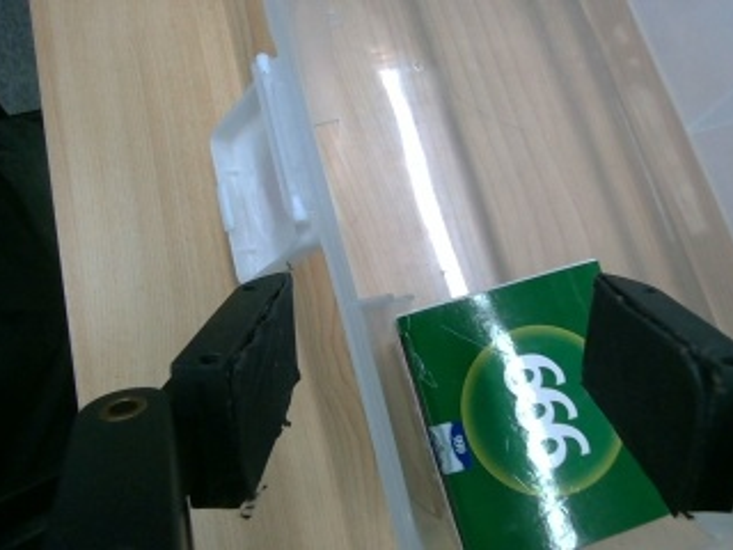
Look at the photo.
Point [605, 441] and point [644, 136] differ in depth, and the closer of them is point [605, 441].
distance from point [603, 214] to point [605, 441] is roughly 0.143 meters
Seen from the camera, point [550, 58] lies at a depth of 0.282 meters.
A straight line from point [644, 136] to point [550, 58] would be 0.070 meters long.
